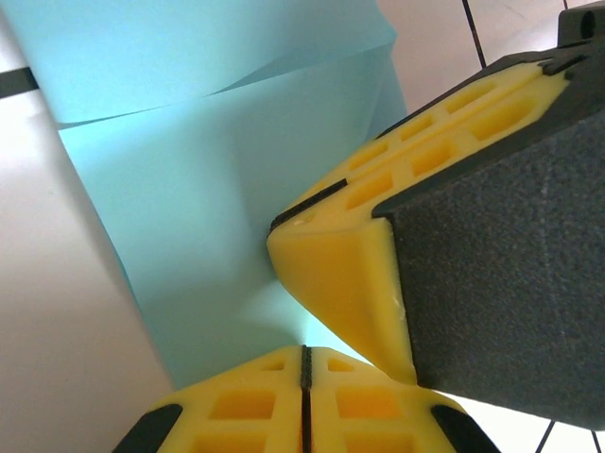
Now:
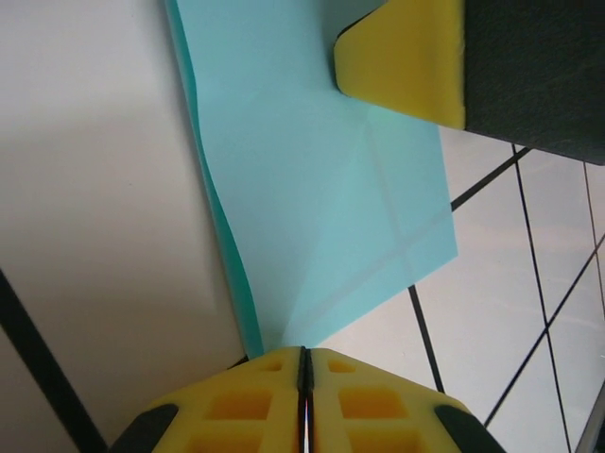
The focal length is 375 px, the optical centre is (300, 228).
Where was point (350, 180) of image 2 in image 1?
hidden
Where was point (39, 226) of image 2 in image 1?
out of view
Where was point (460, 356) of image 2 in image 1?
hidden
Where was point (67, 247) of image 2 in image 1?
out of view
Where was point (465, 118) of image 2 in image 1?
moved
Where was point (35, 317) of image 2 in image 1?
out of view
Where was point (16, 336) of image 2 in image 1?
out of view
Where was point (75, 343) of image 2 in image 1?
out of view
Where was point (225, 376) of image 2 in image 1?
on the gripper
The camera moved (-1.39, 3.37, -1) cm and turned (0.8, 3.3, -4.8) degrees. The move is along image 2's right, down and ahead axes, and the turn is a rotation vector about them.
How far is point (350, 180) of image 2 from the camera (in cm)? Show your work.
Same point in image 1: hidden, so can't triangulate
Estimated depth ~ 11.3 cm
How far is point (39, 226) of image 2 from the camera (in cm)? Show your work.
Same point in image 1: out of view, so can't triangulate
Estimated depth ~ 6.6 cm
